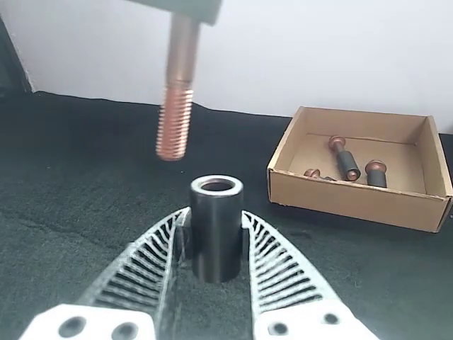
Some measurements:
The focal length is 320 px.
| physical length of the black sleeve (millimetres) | 41 |
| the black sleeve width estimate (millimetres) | 19 |
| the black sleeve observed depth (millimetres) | 116 |
